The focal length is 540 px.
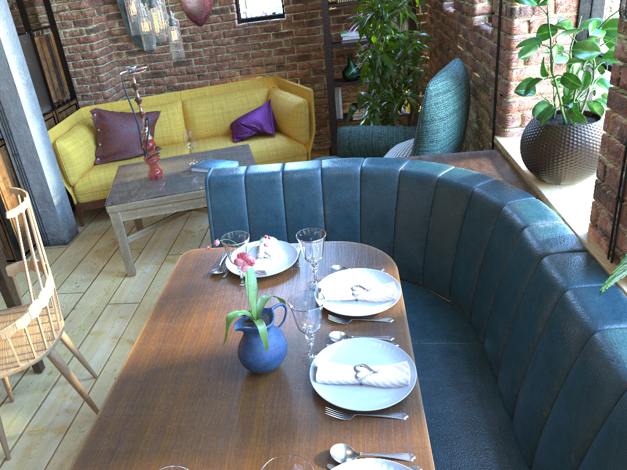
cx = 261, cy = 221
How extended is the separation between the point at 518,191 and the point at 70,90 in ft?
12.7

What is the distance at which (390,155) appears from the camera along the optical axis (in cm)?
282

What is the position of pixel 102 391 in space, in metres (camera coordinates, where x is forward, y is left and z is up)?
(2.46, 0.73, -0.78)

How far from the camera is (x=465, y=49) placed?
3033 millimetres

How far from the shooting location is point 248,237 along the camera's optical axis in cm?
179

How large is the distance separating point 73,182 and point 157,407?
299 centimetres

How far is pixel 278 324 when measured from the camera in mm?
1647

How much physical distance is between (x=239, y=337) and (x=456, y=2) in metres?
2.59

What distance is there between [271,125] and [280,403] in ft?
10.6

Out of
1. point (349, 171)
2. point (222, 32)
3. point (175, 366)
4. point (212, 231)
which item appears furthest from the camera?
point (222, 32)

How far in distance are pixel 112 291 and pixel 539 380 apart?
2.46m

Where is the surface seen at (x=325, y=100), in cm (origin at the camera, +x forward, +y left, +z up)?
(474, -55, 106)

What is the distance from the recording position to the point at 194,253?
2131 mm

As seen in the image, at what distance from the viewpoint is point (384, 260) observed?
74.7 inches

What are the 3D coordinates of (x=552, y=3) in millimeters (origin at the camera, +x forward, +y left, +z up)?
(2142, -1150, 865)

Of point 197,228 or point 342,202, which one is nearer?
point 342,202

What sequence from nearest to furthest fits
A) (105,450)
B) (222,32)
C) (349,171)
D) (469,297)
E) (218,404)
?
(105,450), (218,404), (469,297), (349,171), (222,32)

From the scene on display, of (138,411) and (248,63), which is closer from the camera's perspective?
(138,411)

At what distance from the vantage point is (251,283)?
1.42 metres

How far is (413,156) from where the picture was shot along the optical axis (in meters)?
2.42

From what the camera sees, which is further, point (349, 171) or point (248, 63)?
point (248, 63)

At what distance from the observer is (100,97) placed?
15.1 ft

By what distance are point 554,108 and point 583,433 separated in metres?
1.08
